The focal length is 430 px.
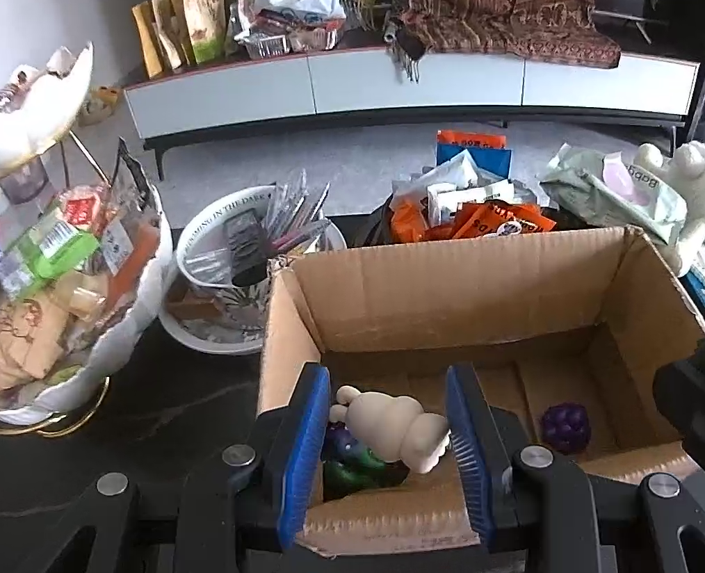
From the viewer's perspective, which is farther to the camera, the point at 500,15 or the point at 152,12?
the point at 500,15

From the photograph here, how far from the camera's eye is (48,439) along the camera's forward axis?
343 millimetres

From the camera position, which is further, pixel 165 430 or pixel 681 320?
pixel 165 430

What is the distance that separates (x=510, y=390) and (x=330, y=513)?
212 mm

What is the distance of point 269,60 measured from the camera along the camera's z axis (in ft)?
3.71

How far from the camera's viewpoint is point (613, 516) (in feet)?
0.20

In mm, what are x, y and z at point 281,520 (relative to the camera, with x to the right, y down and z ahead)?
(-13, 41, 67)

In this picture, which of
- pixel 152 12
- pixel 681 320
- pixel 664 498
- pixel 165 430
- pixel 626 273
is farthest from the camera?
pixel 152 12

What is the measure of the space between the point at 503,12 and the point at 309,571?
1.51m

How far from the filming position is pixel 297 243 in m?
0.38

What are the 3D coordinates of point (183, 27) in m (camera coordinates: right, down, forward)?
(-0.569, -0.826, 1.132)

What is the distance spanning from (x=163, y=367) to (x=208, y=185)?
1.12 metres

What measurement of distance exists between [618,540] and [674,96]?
1.58 m

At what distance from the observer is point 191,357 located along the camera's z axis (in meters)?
0.40

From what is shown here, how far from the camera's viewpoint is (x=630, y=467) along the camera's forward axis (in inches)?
5.79

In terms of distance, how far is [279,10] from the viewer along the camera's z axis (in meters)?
1.12

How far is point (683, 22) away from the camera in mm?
957

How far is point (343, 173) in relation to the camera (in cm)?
131.2

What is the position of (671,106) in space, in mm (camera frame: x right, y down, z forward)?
(1087, -612, 1072)

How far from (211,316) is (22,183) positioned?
2.00 m

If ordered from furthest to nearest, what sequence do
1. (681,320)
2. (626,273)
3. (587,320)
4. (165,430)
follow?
(165,430), (587,320), (626,273), (681,320)

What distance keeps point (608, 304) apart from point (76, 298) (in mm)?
402

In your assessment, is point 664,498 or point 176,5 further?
point 176,5
